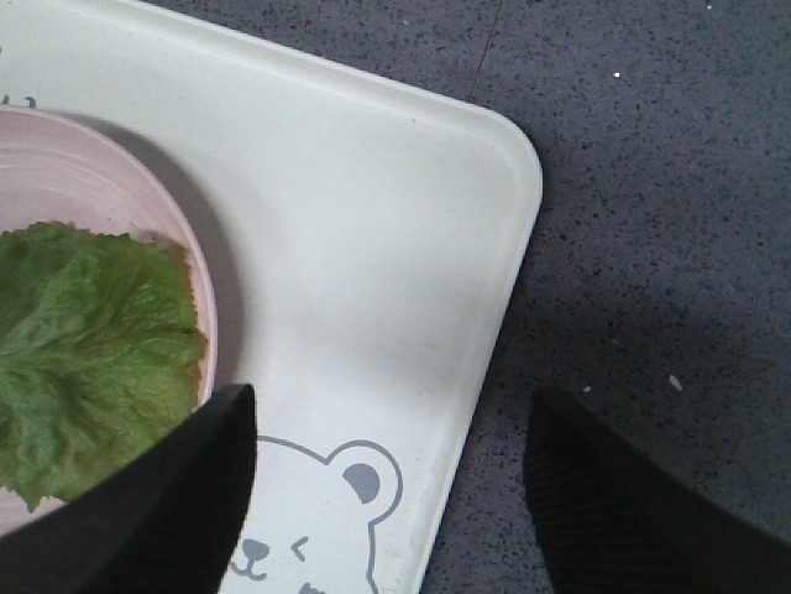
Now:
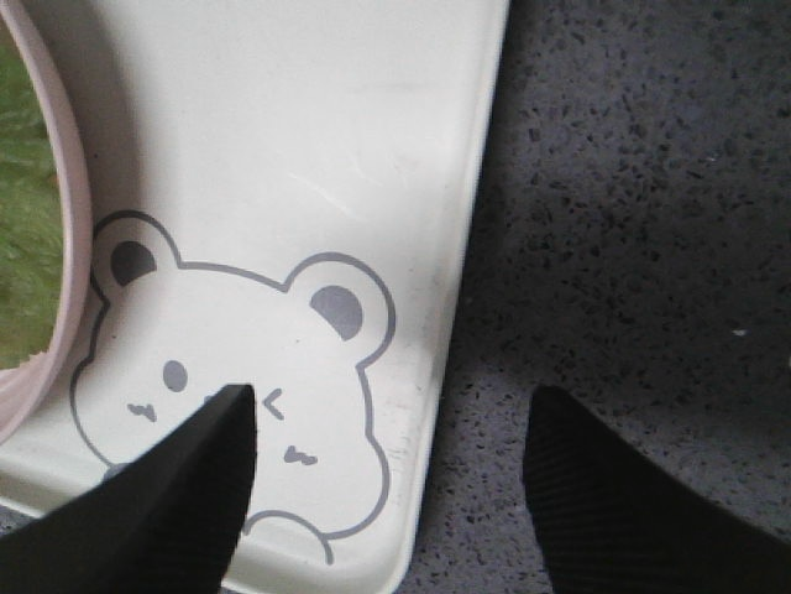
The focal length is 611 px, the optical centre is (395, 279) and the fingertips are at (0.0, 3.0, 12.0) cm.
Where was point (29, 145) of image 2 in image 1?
[174, 343]
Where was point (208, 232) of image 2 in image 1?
[279, 416]
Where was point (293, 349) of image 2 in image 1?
[323, 507]
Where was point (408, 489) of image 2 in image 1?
out of view
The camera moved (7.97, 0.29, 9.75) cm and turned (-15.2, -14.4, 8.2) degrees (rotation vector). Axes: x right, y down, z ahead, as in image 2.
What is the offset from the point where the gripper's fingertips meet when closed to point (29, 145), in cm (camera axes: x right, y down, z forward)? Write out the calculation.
In image 1: (174, 343)
Lens distortion: small
Without the rotation = (174, 343) rotated by (15.2, 14.4, -8.2) degrees = (336, 199)
Parallax in x = 336 - 29 = 307 px
Pixels from centre = 336 - 395 = -59 px
Depth = (focal length * move right - pixels from centre * move ahead) / parallax = (611 * 7.97 - (-59) * 9.75) / 307 = (4869.67 - (-575.25)) / 307 = 5444.92 / 307 = 17.7 cm
Right of the camera = (x - centre x) * depth / focal length = (29 - 395) * 17.7 / 611 = -10.6 cm
Down from the camera = (y - centre y) * depth / focal length = (145 - 279) * 17.7 / 611 = -3.9 cm
From the fingertips = (right, down, depth) - fingertips = (-10.6, -3.9, 17.7) - (0.0, 3.0, 12.0) = (-10.6, -6.9, 5.7) cm
Between the fingers? no
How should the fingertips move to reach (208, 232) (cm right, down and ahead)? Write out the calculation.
In image 1: (279, 416)
Lens distortion: small
Without the rotation = (279, 416) rotated by (15.2, 14.4, -8.2) degrees = (444, 254)
Parallax in x = 444 - 208 = 236 px
Pixels from centre = 444 - 395 = 49 px
Depth = (focal length * move right - pixels from centre * move ahead) / parallax = (611 * 7.97 - 49 * 9.75) / 236 = (4869.67 - 477.75) / 236 = 4391.92 / 236 = 18.6 cm
Right of the camera = (x - centre x) * depth / focal length = (208 - 395) * 18.6 / 611 = -5.7 cm
Down from the camera = (y - centre y) * depth / focal length = (232 - 279) * 18.6 / 611 = -1.4 cm
From the fingertips = (right, down, depth) - fingertips = (-5.7, -1.4, 18.6) - (0.0, 3.0, 12.0) = (-5.7, -4.4, 6.6) cm
Between the fingers? no
